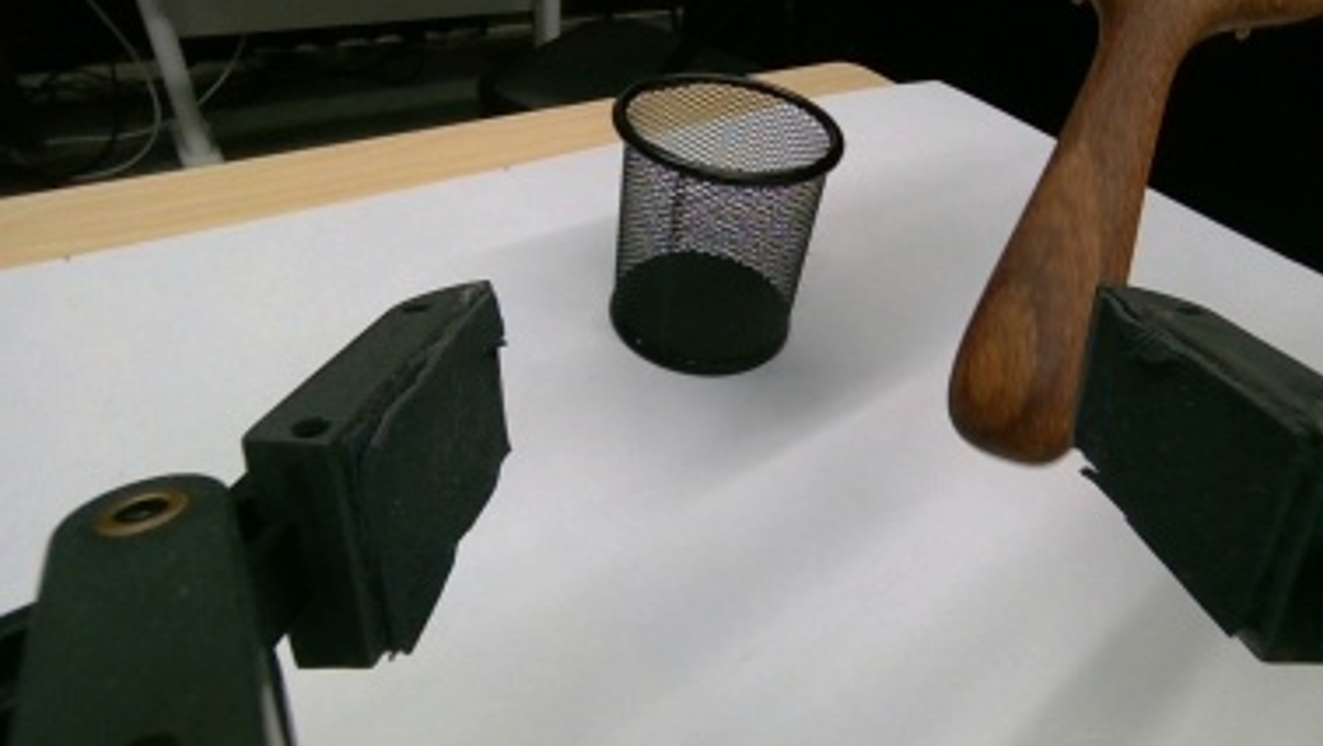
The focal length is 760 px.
gripper opening for the cup at pixel (733,145) (centimetres) = 7.6
the cup at pixel (733,145) observed depth (centimetres) = 34.1
longest extent of the cup at pixel (733,145) (centimetres) = 12.7
